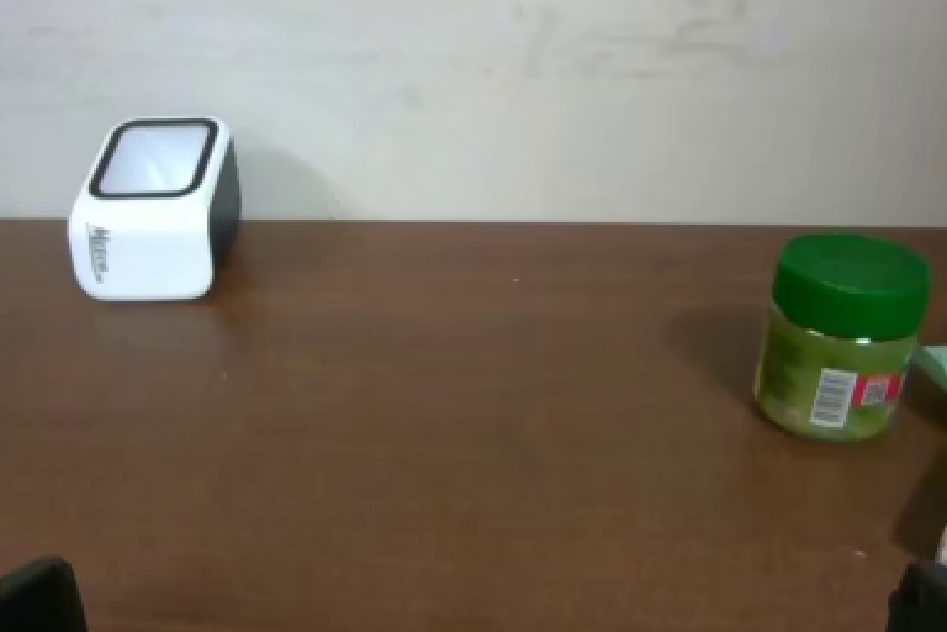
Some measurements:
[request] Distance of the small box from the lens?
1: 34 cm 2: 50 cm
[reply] 2
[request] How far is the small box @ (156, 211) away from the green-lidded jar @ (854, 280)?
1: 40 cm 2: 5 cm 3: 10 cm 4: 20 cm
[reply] 1
